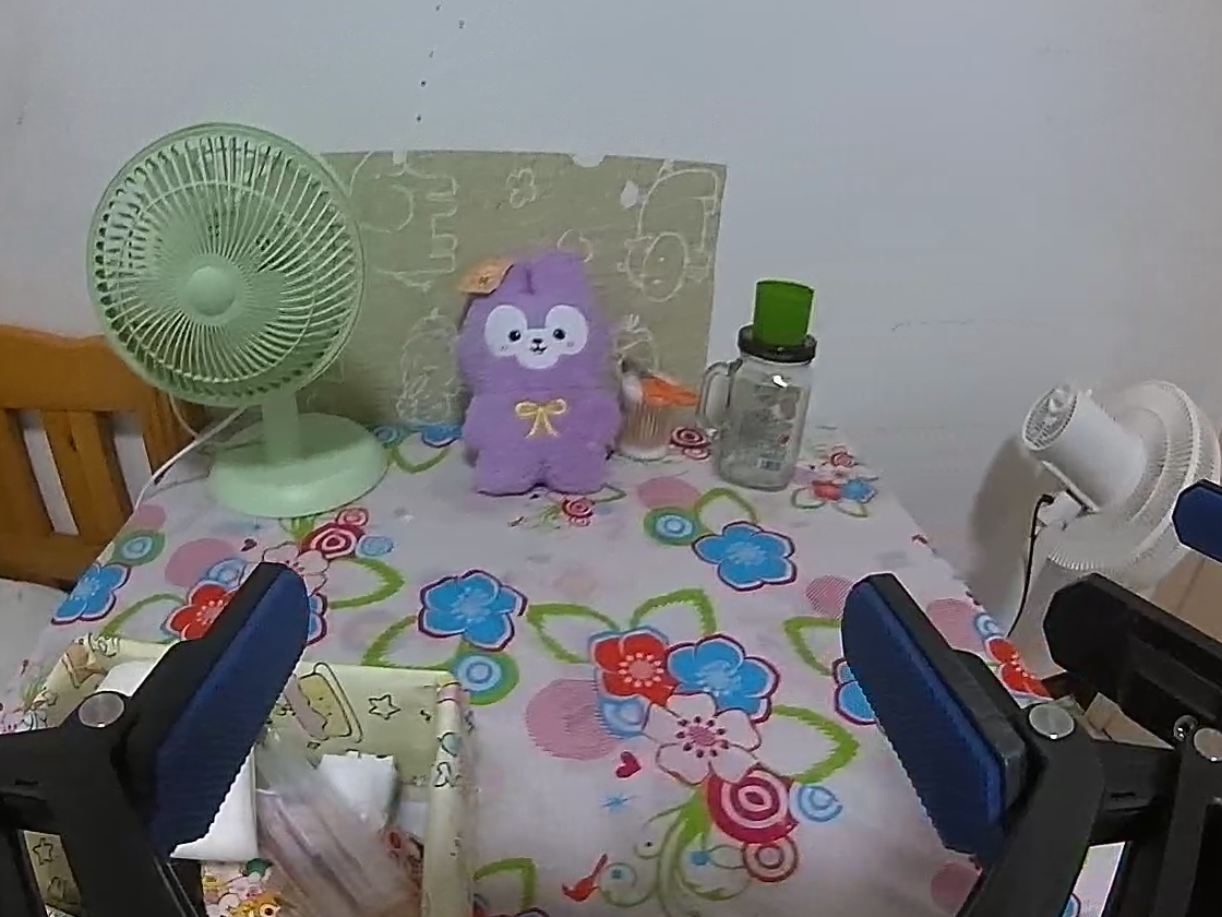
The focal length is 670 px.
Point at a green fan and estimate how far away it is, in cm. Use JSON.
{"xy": [230, 306], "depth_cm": 41.5}
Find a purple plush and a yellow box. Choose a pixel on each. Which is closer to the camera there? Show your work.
Purple plush: pixel (536, 382), depth ≈ 57.4 cm
Yellow box: pixel (444, 818), depth ≈ 19.8 cm
Depths: 19.8 < 57.4
Answer: yellow box
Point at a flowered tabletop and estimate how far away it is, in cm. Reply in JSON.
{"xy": [674, 556], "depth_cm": 50.8}
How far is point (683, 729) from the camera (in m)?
0.345
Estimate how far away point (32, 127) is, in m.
0.536
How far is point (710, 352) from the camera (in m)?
0.706
